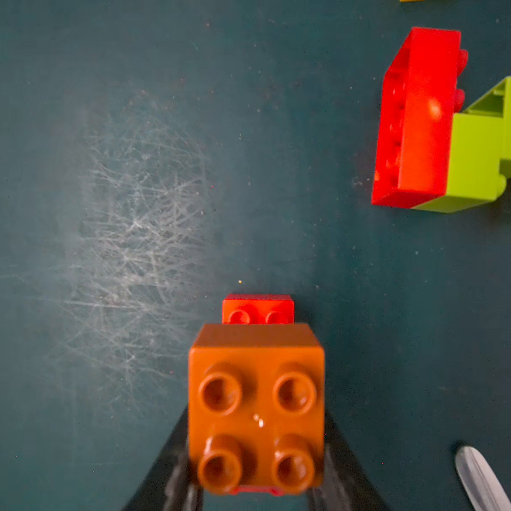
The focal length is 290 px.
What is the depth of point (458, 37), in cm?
11.5
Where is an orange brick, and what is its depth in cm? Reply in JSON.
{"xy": [256, 366], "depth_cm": 6.7}
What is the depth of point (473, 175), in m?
0.113
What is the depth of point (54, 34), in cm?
16.2
